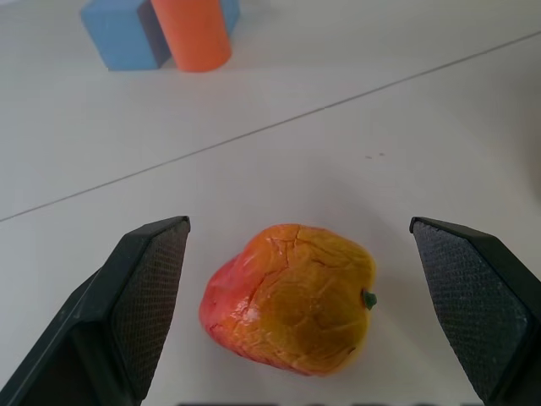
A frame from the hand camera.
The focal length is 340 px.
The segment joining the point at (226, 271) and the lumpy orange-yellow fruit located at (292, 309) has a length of 3 centimeters.
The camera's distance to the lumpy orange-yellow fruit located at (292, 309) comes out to 10 centimeters.
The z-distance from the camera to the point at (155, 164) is 22 centimeters.
